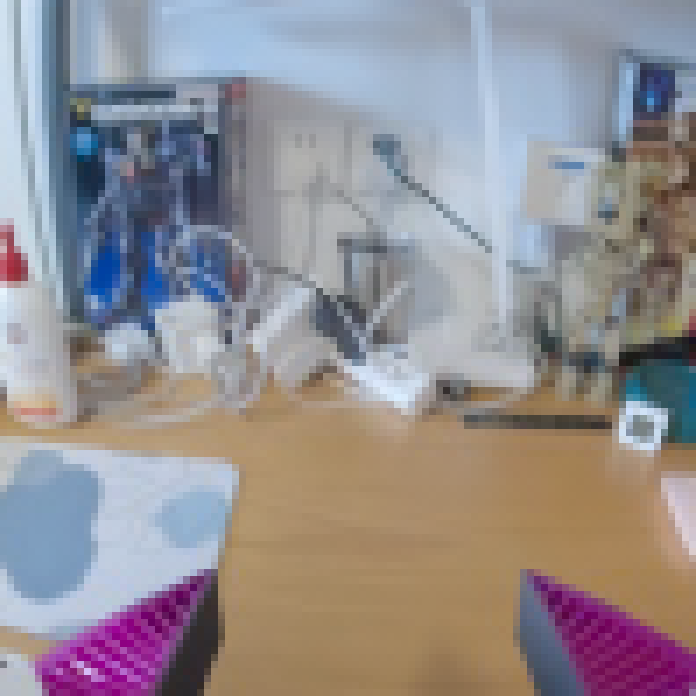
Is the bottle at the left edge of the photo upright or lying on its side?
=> The bottle is standing upright.
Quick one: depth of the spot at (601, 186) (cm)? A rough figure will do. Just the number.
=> 54
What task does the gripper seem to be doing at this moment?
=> Unclear; it's open and empty over a desk
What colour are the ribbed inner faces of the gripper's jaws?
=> The ribbed inner faces are magenta-purple.
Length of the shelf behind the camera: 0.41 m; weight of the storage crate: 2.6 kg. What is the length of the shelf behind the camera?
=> 0.41 m
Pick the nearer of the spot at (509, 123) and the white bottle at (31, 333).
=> white bottle at (31, 333)
